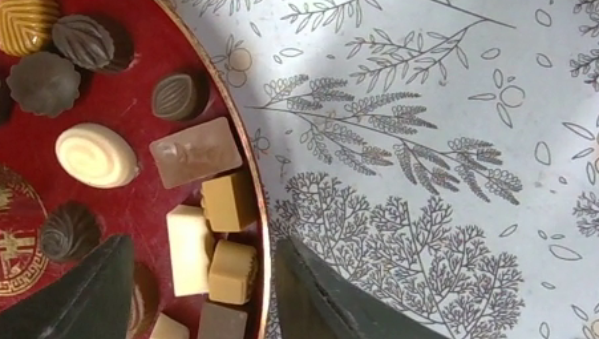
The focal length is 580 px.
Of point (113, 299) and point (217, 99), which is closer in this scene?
point (113, 299)

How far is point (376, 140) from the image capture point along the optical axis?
0.784ft

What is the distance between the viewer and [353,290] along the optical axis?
0.342 feet

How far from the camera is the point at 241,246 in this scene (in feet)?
0.781

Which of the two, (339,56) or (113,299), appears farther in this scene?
(339,56)

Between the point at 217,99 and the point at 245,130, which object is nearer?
the point at 245,130

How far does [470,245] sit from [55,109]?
0.183 metres

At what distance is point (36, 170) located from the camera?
26.3cm

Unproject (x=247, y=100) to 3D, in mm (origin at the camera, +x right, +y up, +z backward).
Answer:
(-23, 29, -245)

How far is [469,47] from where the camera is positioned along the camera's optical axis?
8.98 inches

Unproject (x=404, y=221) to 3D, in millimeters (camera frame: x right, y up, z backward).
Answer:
(41, -21, -242)

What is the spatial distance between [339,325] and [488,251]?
16.5cm

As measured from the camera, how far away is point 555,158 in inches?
9.03

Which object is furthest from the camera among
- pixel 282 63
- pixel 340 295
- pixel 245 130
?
pixel 282 63

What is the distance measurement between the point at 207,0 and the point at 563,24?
5.31 inches

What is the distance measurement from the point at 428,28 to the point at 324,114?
0.051 meters

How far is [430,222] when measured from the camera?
24.0 cm

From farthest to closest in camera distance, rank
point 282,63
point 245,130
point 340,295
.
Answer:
point 282,63 → point 245,130 → point 340,295

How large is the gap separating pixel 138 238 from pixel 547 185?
0.170 m

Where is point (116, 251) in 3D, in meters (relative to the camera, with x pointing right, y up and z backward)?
(-0.041, -0.018, -0.124)

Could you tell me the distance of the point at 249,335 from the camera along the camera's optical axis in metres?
0.244

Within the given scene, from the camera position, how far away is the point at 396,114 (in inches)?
9.31

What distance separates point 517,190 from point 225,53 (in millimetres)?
127
